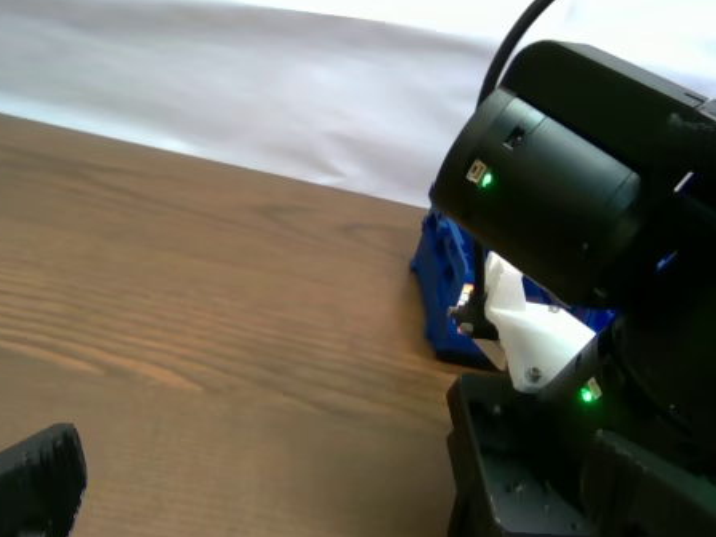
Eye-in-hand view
1. Give me the range from the camera to the point at (624, 432).
Around 16.4 centimeters.
2. Quick one: the point at (563, 154) or the point at (322, 323), which is farther out from the camera?
The point at (322, 323) is further away.
3. From where this photo was taken, how far away is the point at (689, 19)?
Maybe 53.1 centimeters.
4. What's the length of the vector from the point at (596, 465) to the point at (689, 19)?
They're about 59.5 centimeters apart.
5. What's the camera's distance to the point at (473, 435)?
19.8 centimeters, roughly.
6. Quick one: depth of the point at (596, 465)?
That's 9.0 centimeters.
